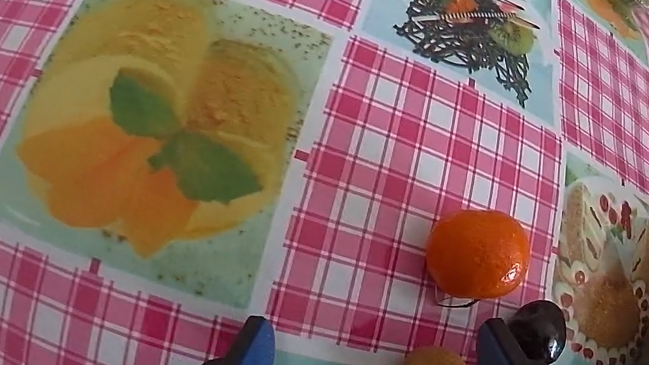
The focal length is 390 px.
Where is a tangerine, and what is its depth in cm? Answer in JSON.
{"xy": [477, 252], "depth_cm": 12.1}
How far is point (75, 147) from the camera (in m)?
0.106
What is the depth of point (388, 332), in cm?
13.8
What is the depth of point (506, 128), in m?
0.175
